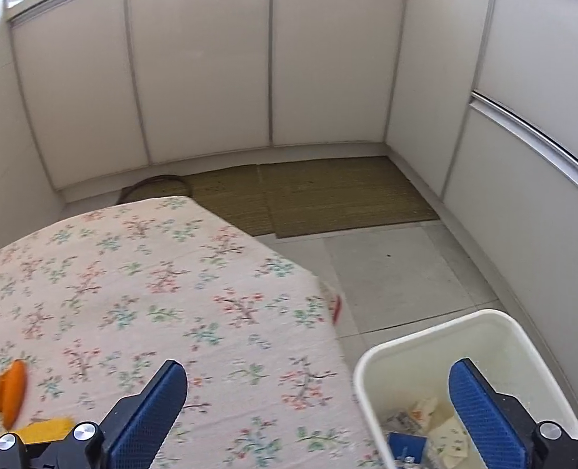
Measured from the camera, is the point at (577,256) farther than the point at (422,452)? Write 1 for yes and 0 for no.
1
For the floral cloth @ (151,299) and the point at (258,57), whose distance to the camera is larger?
I think the point at (258,57).
Guess how far the bin @ (411,382) is from the lens. A rough figure will do.
The depth is 35 centimeters.
I need to know which of the point at (475,304) and the point at (176,313) is farther from the camera.
The point at (475,304) lies farther out.
Checking: how far is the bin @ (411,382) from the floral cloth @ (151,299)? A rough figure will do.
Straight line: 33 centimeters.
From the camera's point of view, which is nearer: the point at (339,361) or the point at (458,258)?
The point at (339,361) is closer to the camera.
